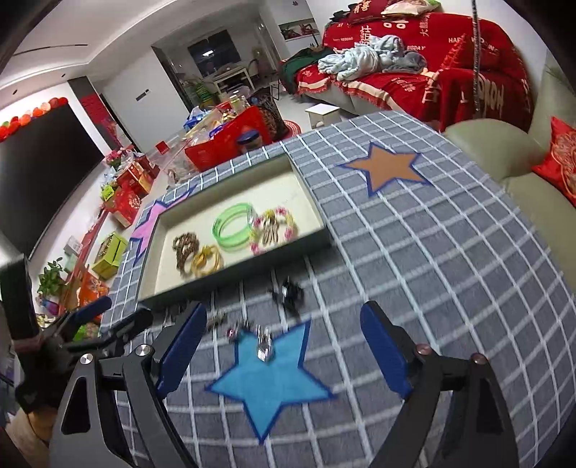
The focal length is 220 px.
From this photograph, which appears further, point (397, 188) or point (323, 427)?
point (397, 188)

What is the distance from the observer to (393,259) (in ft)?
0.715

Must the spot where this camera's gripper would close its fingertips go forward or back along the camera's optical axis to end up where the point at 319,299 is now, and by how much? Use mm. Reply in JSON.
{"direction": "forward", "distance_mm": 93}

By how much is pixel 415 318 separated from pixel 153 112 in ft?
16.896

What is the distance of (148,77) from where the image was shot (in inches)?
113.56

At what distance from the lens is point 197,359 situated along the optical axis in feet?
0.730

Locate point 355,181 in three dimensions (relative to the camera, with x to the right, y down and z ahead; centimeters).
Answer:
(11.2, -9.9, 31.5)

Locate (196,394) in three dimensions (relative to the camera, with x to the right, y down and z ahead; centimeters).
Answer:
(-9.6, 16.6, 19.3)

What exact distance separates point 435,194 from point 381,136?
194mm

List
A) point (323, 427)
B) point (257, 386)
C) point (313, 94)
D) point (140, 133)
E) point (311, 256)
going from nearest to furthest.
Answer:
point (323, 427), point (257, 386), point (311, 256), point (313, 94), point (140, 133)

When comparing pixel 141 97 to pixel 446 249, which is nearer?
pixel 446 249

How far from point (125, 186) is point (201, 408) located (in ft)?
8.528

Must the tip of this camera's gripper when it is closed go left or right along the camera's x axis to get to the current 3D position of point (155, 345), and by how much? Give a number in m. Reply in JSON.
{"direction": "left", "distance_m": 0.053}

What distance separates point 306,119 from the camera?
1.936 meters

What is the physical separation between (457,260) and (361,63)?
1.427 m

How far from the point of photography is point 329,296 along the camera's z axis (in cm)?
22.1

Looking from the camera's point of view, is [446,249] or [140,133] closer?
[446,249]

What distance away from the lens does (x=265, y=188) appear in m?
0.377

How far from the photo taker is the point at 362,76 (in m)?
1.042

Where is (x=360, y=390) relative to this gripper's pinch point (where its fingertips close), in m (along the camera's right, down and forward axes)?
(0.067, 0.088, 0.024)

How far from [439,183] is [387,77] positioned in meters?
1.154

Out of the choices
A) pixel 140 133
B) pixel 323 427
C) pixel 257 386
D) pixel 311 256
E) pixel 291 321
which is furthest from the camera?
pixel 140 133

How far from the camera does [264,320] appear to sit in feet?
0.749

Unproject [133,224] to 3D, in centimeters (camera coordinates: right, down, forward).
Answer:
(-153.4, -22.4, 190.9)

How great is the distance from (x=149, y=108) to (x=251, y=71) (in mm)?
2613

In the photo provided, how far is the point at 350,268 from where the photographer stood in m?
0.231

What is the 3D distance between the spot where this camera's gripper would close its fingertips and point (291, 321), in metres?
0.098
